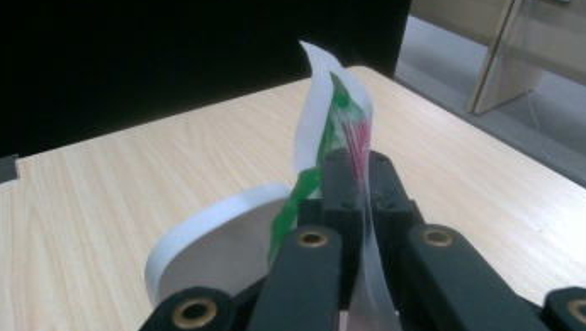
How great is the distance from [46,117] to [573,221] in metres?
0.932

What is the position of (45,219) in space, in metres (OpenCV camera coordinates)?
(-0.238, 0.052, 0.372)

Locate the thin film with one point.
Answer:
[340, 129]

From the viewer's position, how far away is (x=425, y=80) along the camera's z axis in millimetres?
2013

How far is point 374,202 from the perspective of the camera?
83 mm

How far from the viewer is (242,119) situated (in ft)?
1.675

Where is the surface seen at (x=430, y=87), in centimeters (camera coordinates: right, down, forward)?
(75.8, -43.0, 197.0)

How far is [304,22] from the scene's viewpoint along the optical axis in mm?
1113

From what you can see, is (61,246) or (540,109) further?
(540,109)

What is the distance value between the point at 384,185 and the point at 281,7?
1041 mm

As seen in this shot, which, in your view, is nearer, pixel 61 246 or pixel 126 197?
pixel 61 246

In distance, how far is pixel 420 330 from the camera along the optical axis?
0.219 feet

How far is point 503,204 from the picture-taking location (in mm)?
401

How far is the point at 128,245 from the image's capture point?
0.350 metres

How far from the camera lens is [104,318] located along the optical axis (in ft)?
0.978

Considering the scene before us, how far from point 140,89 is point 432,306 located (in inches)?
37.03

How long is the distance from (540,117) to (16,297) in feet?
6.838

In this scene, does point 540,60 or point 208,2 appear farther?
point 540,60
